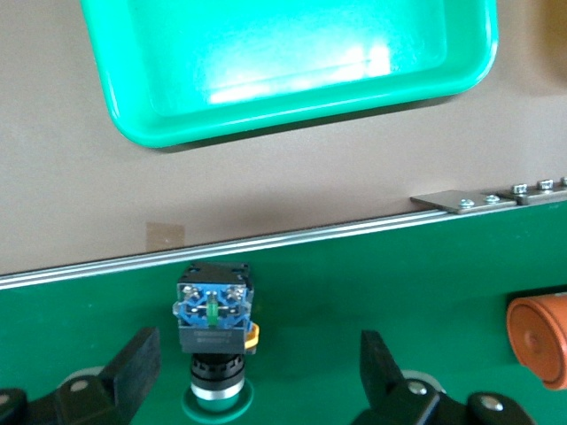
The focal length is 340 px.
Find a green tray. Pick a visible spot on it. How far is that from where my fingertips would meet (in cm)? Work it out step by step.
Where the fingertips would meet: at (263, 338), depth: about 16.4 cm
Green tray: at (191, 70), depth: about 24.1 cm
Ahead = object depth - fingertip depth = 24.1 - 16.4 = 7.7 cm
Right of the fingertips: about -5.6 cm
Down from the fingertips: about -16.1 cm
Total distance = sqrt(ahead^2 + right^2 + down^2) = sqrt(7.7^2 + (-5.6)^2 + (-16.1)^2) = 18.7 cm
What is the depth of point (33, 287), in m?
0.194
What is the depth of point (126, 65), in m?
0.229
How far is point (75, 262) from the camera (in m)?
0.266
